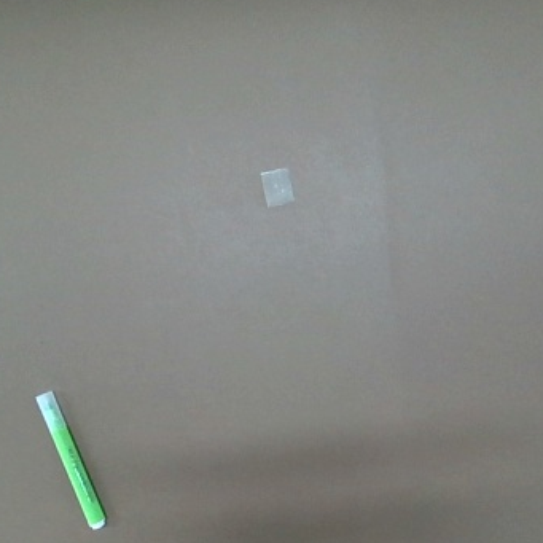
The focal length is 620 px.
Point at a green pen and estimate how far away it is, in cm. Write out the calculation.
Position in the image: (64, 441)
Endpoints: (43, 393), (100, 526)
Size in pixels = √((100 − 43)² + (526 − 393)²) = 145 px
True size ≈ 13.2 cm
Distance = focal length × true size ÷ size in pixels = 620 × 13.2 ÷ 145 = 56.4 cm
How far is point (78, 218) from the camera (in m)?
0.543
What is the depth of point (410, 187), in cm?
52.6
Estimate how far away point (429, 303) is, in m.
0.535
